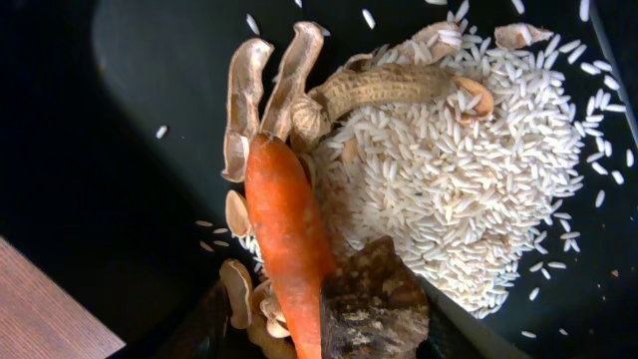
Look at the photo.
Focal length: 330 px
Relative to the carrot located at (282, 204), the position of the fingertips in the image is lower.
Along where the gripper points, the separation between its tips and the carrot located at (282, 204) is 12 mm.
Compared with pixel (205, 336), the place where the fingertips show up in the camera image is higher.
